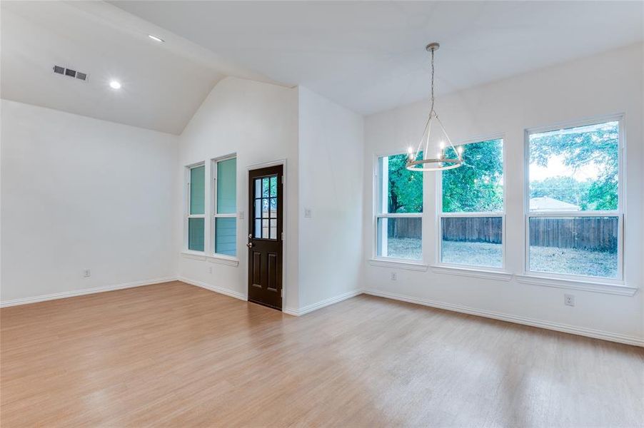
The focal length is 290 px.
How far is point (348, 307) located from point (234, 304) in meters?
1.77

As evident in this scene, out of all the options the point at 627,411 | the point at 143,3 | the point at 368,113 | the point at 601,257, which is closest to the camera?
the point at 627,411

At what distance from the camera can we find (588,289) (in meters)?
3.27

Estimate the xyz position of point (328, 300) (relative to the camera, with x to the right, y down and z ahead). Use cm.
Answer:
(10, 131, 444)

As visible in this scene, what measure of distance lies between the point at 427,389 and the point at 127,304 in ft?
14.6

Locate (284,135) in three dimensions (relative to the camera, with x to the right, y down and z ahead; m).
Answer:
(-0.54, -1.13, 4.23)

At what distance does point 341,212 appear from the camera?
15.5 ft

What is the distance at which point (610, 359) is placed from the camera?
8.97 feet

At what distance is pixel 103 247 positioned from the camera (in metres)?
5.40

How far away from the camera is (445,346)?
9.94 feet

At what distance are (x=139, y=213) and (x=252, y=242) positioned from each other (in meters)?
2.84

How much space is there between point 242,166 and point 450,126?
10.8ft

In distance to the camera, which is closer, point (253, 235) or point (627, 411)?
point (627, 411)

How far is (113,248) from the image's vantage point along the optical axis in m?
5.50

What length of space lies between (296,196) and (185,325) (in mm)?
2154

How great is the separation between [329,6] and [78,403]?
364 cm

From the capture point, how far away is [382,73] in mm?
3711

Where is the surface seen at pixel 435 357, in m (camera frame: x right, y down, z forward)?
(1.08, 1.36, 2.80)

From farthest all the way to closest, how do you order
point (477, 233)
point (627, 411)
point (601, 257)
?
point (477, 233) → point (601, 257) → point (627, 411)

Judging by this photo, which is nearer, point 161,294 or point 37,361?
point 37,361

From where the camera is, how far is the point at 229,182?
542 centimetres

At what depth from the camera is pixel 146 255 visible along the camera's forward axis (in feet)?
19.4

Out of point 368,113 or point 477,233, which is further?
point 368,113
